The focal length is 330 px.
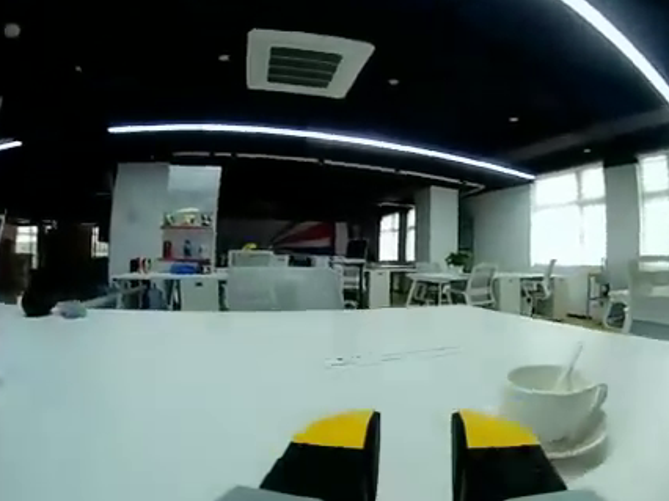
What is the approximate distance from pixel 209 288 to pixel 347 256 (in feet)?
5.366

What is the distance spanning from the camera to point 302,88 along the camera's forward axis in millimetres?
2783

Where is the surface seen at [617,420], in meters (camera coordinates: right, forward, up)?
(0.321, 0.244, -0.204)

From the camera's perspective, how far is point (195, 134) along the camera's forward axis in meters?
4.216

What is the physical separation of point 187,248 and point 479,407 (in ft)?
13.177

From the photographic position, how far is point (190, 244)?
384.3cm

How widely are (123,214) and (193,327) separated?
16.623 feet

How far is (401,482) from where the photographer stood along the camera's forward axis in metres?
0.227

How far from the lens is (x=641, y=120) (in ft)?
7.821

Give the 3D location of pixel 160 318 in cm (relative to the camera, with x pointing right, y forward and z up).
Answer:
(-54.5, 90.9, -19.5)

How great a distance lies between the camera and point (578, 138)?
3.362 meters

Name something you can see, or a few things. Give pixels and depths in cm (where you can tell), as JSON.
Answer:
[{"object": "white saucer", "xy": [581, 445], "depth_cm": 20.2}, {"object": "white table", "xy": [193, 388], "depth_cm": 42.7}, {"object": "spoon", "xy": [572, 365]}, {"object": "white coffee cup", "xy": [558, 398], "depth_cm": 22.0}]

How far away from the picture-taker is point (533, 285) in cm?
413.4

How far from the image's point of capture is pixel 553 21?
1554 mm

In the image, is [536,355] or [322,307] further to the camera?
[322,307]

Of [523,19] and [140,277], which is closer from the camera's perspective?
[523,19]

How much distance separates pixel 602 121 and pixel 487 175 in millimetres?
2710

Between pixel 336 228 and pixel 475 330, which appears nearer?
pixel 475 330
